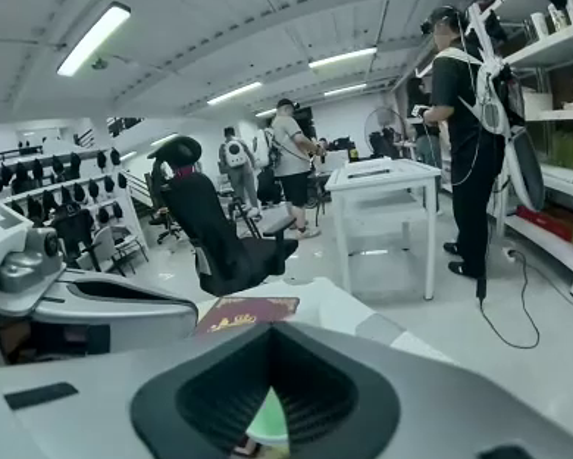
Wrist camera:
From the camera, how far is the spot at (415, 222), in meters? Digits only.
2.27
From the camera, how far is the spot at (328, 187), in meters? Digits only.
1.15
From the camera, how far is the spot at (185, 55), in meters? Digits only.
2.53
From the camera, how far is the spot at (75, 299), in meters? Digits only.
0.10
